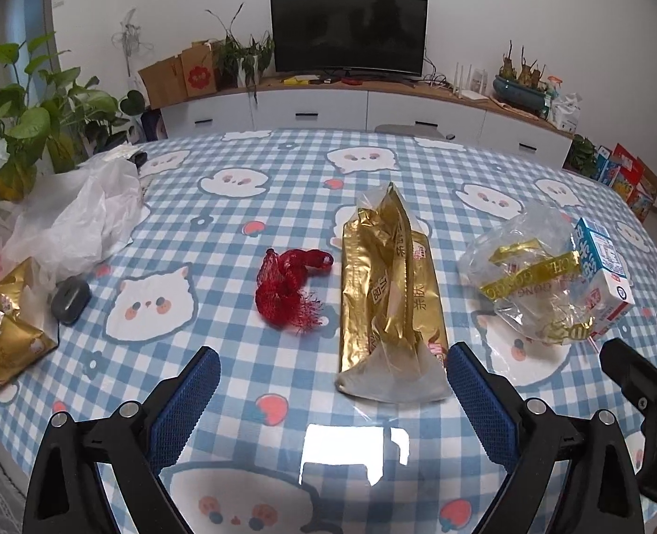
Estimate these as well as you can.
need distance the TV cabinet at (359, 104) to the point at (156, 89)
Roughly is fine. Spell it out. One hundred four centimetres.
Give the pixel coordinates of a checked tablecloth. (241, 226)
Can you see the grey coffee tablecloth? Nope.
Give the pixel coordinates of a gold foil bag. (392, 292)
